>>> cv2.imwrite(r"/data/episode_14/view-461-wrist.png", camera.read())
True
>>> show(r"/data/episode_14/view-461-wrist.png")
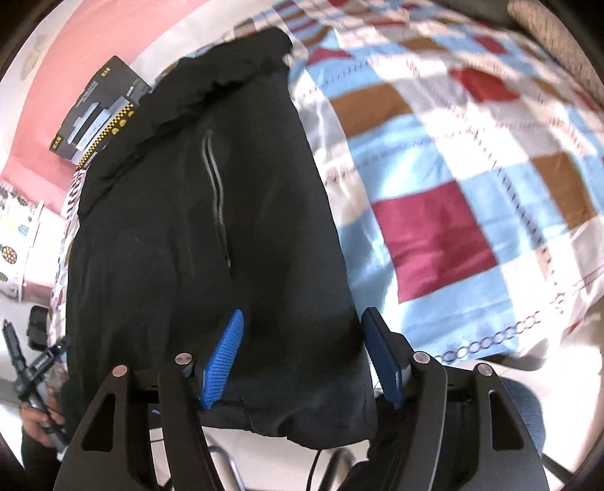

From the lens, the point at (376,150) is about 0.163 meters away.
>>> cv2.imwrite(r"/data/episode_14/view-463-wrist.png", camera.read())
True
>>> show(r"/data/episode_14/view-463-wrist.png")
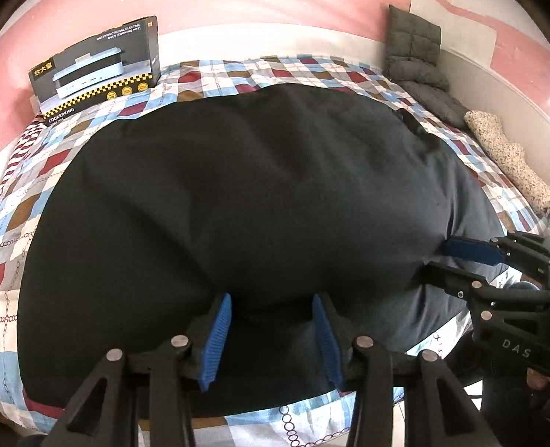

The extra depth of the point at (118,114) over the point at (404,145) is 0.219 meters.
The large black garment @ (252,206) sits 0.140 meters from the camera.
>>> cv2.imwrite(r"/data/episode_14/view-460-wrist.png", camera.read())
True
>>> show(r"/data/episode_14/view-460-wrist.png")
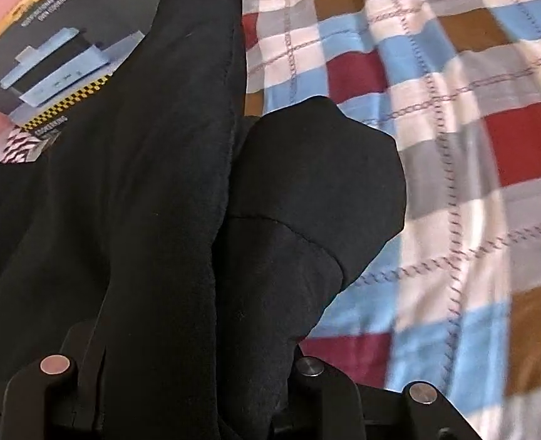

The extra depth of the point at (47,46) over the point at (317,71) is 0.077 meters.
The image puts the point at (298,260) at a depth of 0.100 meters.
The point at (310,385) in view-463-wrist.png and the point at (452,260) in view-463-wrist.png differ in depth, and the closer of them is the point at (310,385) in view-463-wrist.png.
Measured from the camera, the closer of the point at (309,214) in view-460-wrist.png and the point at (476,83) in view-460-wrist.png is the point at (309,214) in view-460-wrist.png.
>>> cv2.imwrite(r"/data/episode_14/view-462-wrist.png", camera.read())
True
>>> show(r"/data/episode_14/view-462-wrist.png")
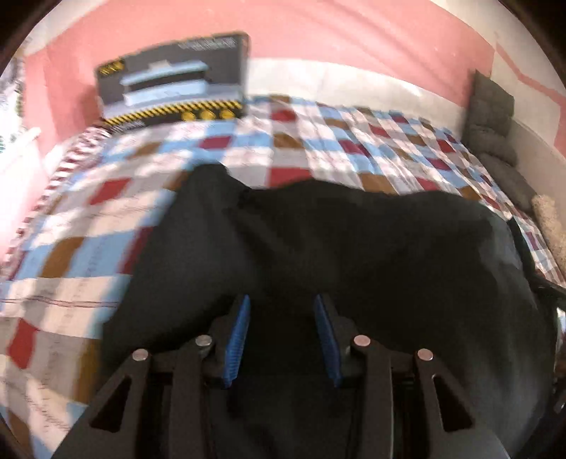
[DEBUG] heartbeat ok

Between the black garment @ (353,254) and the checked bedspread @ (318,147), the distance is 0.343 meters.
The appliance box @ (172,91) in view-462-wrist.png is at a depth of 0.403 meters.
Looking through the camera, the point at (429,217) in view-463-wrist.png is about 0.154 meters away.
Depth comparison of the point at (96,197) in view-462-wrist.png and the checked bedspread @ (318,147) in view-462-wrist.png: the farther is the checked bedspread @ (318,147) in view-462-wrist.png.
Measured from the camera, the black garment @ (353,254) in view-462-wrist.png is 0.154 meters away.
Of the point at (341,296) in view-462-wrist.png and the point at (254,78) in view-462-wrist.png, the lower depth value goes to the point at (341,296) in view-462-wrist.png.
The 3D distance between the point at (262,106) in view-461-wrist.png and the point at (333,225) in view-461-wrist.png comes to 0.150 meters.
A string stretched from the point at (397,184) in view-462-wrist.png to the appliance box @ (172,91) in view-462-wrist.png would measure 0.570 meters.
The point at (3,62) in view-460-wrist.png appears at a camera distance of 0.509 meters.
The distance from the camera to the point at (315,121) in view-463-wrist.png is 0.197 meters.
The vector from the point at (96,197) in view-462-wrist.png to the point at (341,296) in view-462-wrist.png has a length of 0.396 meters.
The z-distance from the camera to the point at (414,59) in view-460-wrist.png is 0.355 meters.
